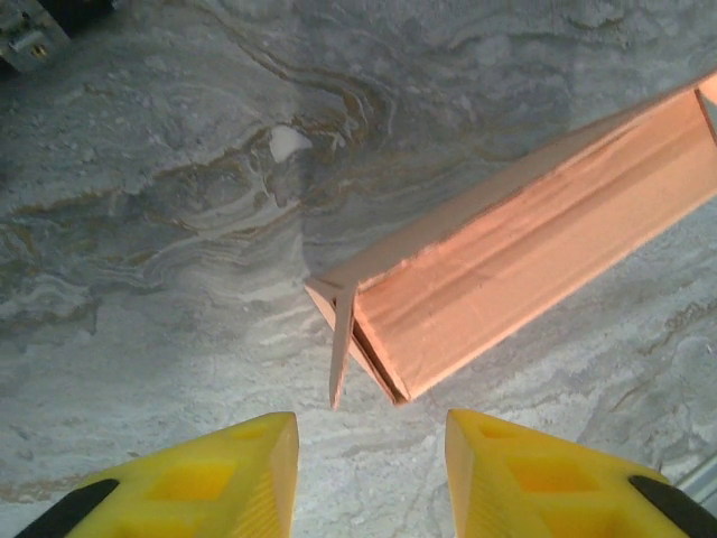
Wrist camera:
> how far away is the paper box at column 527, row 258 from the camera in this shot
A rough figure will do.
That's 14 centimeters.
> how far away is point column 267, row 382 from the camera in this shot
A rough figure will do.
That's 23 centimeters.
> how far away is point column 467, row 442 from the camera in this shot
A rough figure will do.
That's 7 centimeters.
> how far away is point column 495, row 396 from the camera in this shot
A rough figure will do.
That's 25 centimeters.
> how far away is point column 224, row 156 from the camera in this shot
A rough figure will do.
That's 23 centimeters.
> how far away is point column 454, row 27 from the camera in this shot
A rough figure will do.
That's 25 centimeters.
